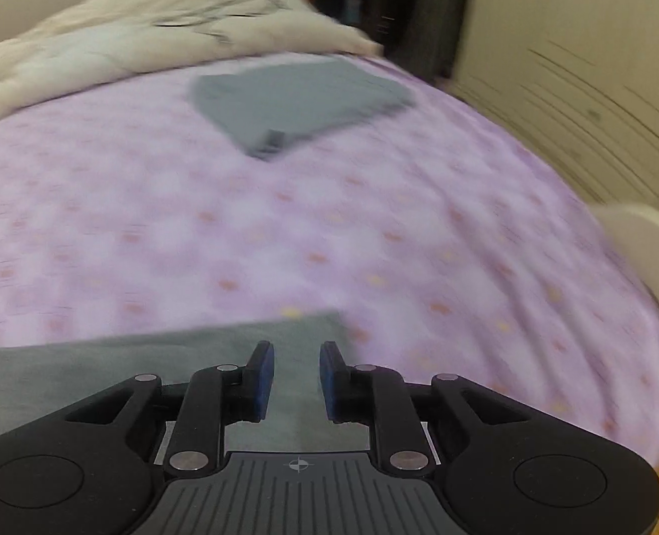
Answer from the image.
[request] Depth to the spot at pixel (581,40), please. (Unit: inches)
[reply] 52.4 in
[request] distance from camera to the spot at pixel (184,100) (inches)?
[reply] 21.5 in
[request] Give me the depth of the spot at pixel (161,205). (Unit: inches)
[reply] 14.1 in
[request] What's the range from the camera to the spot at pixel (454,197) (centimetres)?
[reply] 38.4 cm
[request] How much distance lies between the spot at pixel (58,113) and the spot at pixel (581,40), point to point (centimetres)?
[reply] 206.3 cm
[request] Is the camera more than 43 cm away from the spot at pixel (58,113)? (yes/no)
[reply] yes
